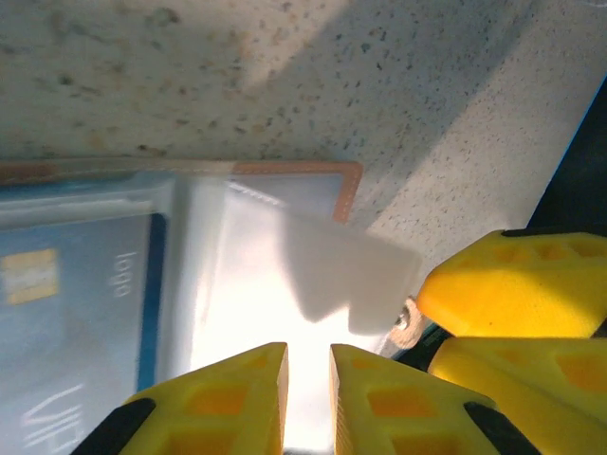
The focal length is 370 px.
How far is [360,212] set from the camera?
0.174 m

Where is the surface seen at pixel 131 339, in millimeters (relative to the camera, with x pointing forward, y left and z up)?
(91, 43, -28)

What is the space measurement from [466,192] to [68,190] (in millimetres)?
261

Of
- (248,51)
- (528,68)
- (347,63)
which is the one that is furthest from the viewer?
(528,68)

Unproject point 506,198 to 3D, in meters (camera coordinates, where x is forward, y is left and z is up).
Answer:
(0.372, -0.206, 0.029)

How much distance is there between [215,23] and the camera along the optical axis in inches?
3.36

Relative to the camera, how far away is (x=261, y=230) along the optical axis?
11.0 centimetres

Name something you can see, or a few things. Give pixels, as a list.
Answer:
- clear plastic leaf (322, 275)

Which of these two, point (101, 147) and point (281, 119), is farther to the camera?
point (281, 119)

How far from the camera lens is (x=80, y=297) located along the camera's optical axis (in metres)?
0.076

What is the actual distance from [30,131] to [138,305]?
0.043 m

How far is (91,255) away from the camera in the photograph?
0.073m

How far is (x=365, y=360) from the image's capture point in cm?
7.8

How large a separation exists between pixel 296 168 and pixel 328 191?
20 mm

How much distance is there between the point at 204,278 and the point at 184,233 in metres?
0.018

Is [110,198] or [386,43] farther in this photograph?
[386,43]

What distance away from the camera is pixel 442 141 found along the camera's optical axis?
202 mm

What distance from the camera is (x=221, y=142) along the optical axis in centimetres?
10.2
